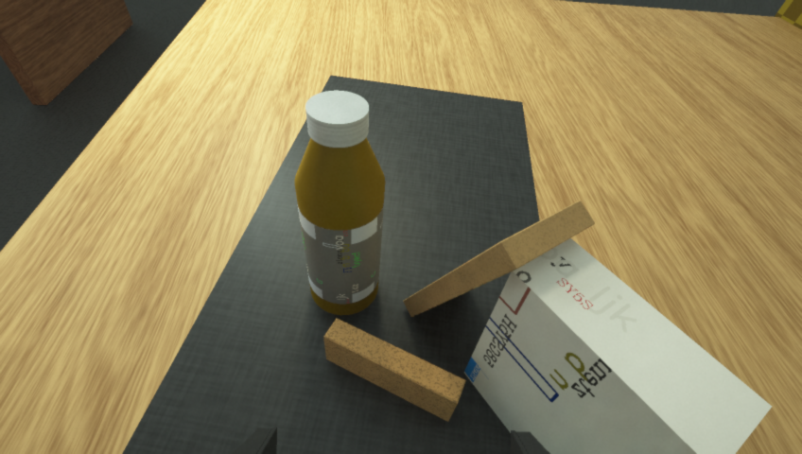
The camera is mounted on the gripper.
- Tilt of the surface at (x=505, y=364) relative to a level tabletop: 90°
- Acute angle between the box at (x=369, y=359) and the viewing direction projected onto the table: 70°
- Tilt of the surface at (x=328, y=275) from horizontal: 90°
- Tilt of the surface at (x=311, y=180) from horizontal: 68°
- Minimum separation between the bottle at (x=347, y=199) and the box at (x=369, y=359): 2.0 centimetres
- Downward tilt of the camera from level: 47°
